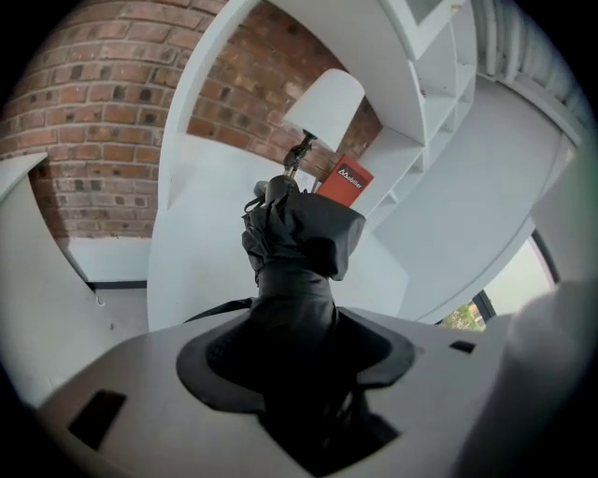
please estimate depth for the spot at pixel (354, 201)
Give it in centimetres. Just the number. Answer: 66.0
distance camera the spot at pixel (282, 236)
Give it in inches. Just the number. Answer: 3.8
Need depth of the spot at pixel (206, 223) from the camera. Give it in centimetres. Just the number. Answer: 23.9
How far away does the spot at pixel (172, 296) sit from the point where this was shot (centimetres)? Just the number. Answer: 14.5
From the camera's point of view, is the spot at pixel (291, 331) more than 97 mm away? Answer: No.
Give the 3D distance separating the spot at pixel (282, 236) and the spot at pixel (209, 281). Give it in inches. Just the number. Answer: 6.6
